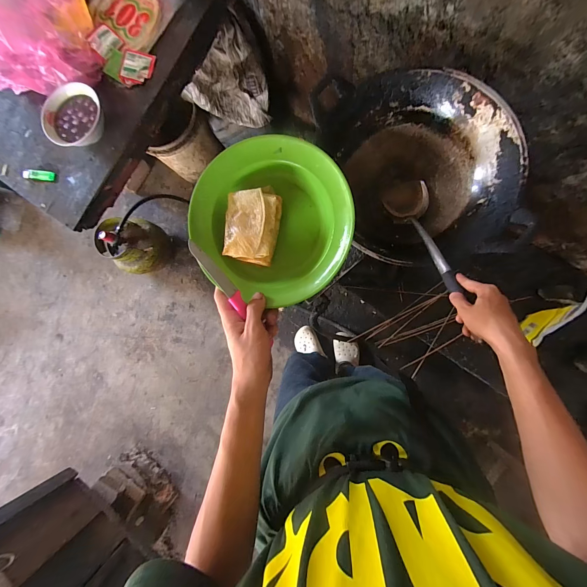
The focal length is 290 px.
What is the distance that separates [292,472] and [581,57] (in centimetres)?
105.3

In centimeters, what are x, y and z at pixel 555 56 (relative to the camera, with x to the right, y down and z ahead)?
(61.3, -55.5, 68.4)

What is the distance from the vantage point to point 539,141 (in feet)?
2.948

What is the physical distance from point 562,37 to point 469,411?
4.501ft

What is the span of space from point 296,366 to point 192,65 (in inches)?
37.02

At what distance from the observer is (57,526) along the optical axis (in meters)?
1.163

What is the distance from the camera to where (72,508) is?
122.3 cm

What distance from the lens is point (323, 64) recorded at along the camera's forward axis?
115.2 centimetres

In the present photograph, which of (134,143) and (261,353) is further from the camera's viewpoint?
(134,143)

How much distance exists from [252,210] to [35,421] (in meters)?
2.290

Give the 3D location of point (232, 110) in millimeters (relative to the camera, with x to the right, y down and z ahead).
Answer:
(-267, -802, 1282)

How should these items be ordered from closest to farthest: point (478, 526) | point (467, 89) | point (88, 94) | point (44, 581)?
point (478, 526)
point (467, 89)
point (88, 94)
point (44, 581)

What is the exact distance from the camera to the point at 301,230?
16.10 inches

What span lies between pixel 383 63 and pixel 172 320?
57.50 inches

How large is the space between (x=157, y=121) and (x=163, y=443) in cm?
152.4

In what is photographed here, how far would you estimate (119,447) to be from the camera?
1.599 metres

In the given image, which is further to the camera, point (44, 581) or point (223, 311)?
point (44, 581)

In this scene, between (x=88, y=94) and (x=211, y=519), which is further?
(x=88, y=94)

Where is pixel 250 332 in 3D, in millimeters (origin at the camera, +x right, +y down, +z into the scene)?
(-52, 47, 354)

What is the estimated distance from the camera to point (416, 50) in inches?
34.06

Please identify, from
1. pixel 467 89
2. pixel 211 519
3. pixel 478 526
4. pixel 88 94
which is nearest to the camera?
pixel 478 526

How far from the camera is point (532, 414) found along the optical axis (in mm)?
356

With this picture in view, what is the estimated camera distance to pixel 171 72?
82.4 cm
